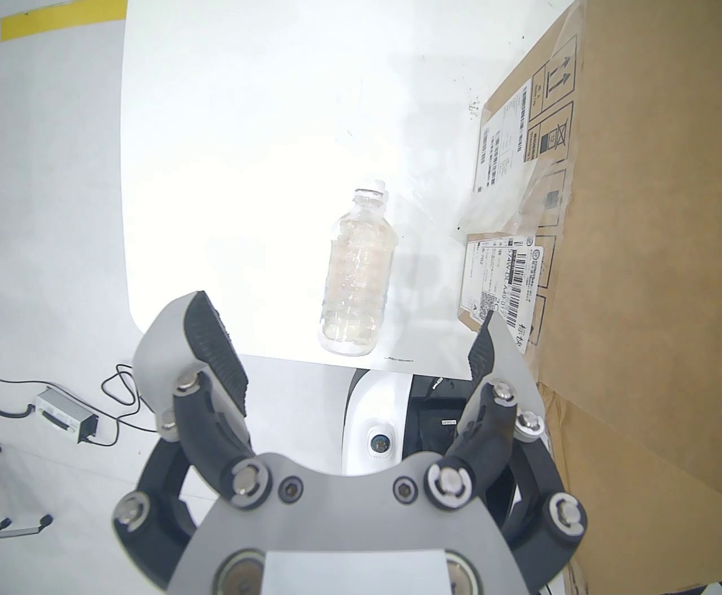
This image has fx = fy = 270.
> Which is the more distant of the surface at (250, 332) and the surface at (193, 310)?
The surface at (250, 332)
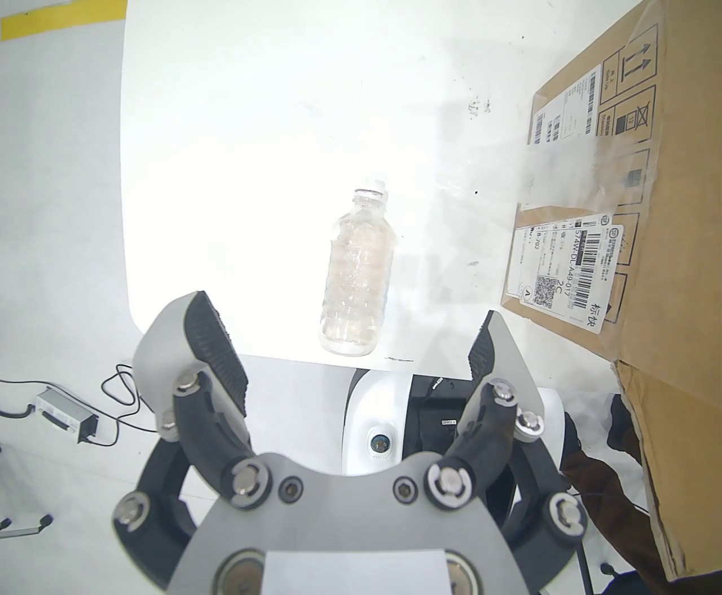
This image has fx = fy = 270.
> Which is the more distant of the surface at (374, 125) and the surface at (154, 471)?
The surface at (374, 125)
